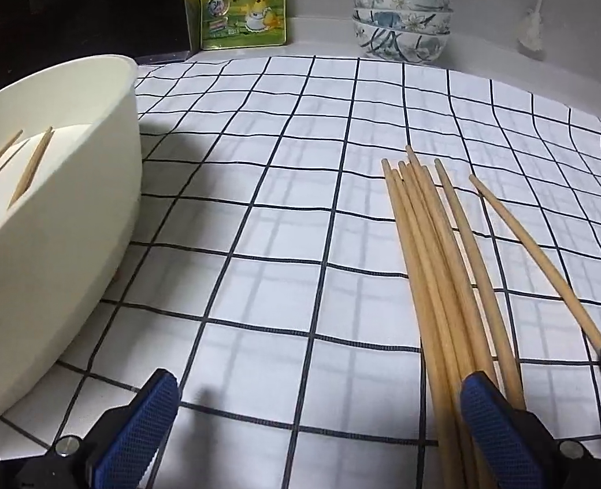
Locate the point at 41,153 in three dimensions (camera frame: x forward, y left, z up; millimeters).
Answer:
(217, 203, 75)

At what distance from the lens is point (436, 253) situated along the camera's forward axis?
168 millimetres

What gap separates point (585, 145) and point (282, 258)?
1.126 ft

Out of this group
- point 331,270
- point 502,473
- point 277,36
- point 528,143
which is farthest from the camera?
point 277,36

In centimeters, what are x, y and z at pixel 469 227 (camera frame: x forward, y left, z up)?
(18.1, -9.4, 1.1)

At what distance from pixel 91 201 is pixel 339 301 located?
0.370 ft

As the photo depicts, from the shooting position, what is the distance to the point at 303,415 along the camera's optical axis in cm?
11.9

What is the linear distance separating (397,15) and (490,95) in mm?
126

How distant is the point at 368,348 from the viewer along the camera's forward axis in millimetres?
138

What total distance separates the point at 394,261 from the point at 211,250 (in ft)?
0.30

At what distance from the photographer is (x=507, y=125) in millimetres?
285

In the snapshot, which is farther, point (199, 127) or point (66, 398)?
point (199, 127)

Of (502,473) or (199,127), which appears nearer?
(502,473)

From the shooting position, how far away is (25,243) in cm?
8.8

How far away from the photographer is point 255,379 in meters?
0.13

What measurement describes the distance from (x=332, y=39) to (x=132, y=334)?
1.539 feet

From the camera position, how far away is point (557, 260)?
0.17 meters

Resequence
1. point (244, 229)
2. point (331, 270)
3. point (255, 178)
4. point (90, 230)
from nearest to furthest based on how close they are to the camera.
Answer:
1. point (90, 230)
2. point (331, 270)
3. point (244, 229)
4. point (255, 178)

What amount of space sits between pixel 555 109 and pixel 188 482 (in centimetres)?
42.8

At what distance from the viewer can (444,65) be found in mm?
423

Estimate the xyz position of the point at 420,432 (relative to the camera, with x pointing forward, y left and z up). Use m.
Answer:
(0.112, -0.044, -0.069)

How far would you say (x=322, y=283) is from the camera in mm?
161
